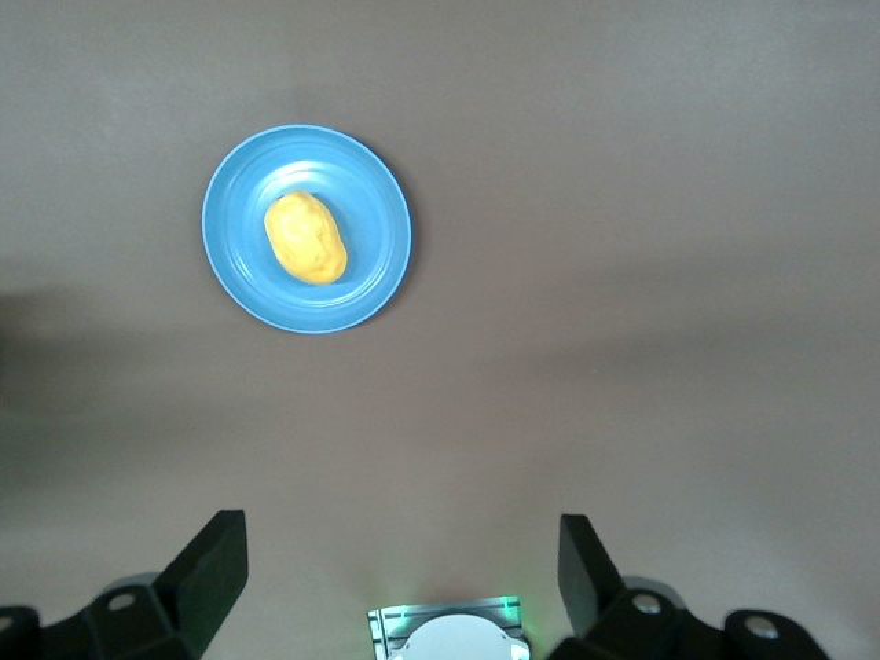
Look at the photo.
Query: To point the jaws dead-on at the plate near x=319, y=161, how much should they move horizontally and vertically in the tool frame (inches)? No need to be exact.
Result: 4 in to the left, 7 in up
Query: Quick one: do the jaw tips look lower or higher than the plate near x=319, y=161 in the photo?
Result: lower
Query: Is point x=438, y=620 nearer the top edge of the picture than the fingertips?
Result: no
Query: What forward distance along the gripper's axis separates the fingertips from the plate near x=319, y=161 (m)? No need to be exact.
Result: 0.36 m
